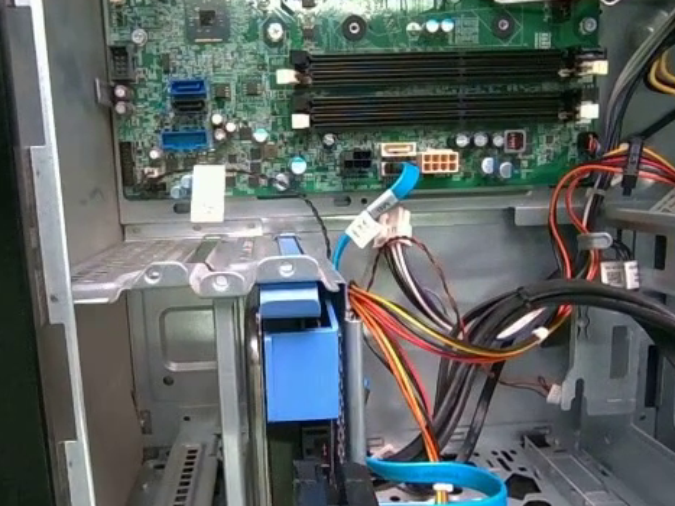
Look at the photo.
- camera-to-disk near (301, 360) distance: 16.0 centimeters
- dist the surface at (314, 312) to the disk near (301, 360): 1.6 centimeters
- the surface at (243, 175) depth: 28.9 centimeters
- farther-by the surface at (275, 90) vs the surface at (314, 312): 13.1 centimeters
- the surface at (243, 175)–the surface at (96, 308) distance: 9.8 centimeters
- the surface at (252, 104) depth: 28.4 centimeters
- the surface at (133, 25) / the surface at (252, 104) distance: 6.8 centimeters
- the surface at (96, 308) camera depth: 24.3 centimeters
